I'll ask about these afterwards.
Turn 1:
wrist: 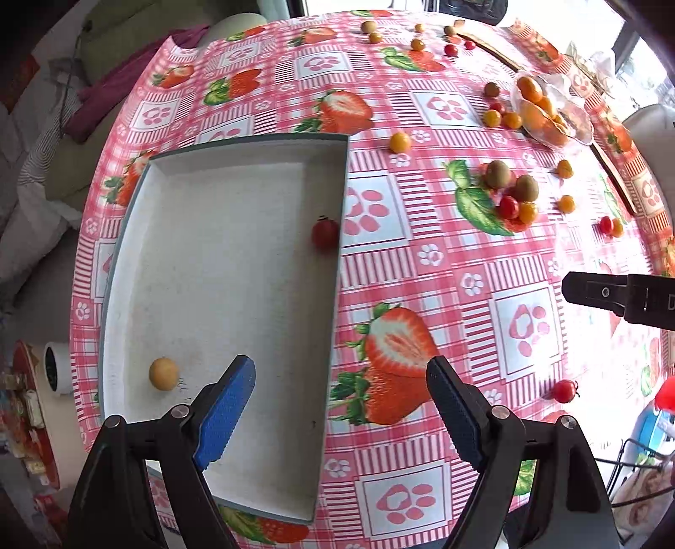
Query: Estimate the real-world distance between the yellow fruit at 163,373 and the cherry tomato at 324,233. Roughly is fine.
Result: 0.17 metres
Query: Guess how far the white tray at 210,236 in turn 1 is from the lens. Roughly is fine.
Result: 0.21 metres
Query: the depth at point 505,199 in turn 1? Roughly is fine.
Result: 0.18 metres
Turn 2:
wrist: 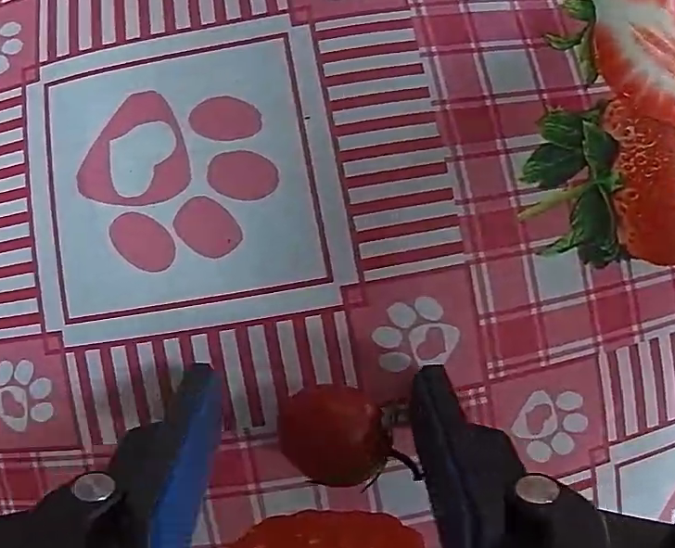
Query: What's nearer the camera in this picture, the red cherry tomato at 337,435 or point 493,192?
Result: The red cherry tomato at 337,435
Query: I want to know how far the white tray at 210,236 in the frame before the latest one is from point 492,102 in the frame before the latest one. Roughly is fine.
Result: 0.34 metres
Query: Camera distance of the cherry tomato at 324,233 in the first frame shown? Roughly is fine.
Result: 0.18 metres
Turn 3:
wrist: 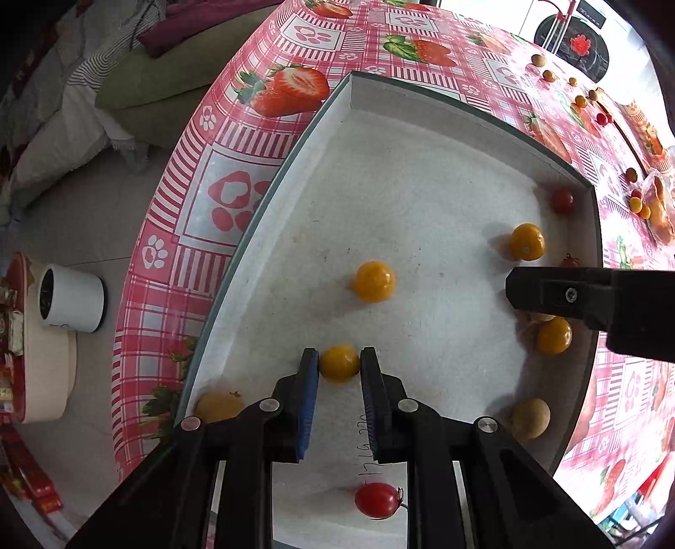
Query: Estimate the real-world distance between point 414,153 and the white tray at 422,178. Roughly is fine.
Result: 0.02 metres
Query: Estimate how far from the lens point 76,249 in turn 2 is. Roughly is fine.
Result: 0.13 metres
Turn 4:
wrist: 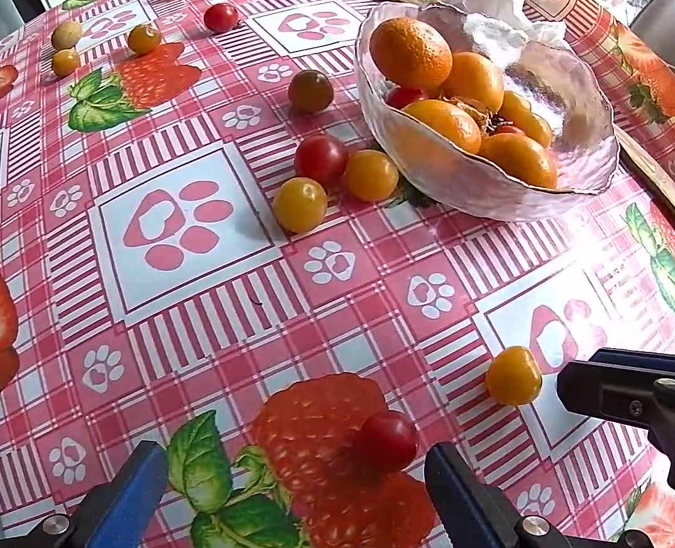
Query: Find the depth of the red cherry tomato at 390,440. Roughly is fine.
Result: 0.11 metres
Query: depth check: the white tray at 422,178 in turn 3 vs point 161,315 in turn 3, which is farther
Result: The white tray at 422,178 in turn 3
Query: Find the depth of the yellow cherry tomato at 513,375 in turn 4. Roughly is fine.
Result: 0.12 metres
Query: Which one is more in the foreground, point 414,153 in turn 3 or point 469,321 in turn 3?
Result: Point 469,321 in turn 3
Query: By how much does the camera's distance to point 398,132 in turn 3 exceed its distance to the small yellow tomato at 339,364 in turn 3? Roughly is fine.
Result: 0.05 metres
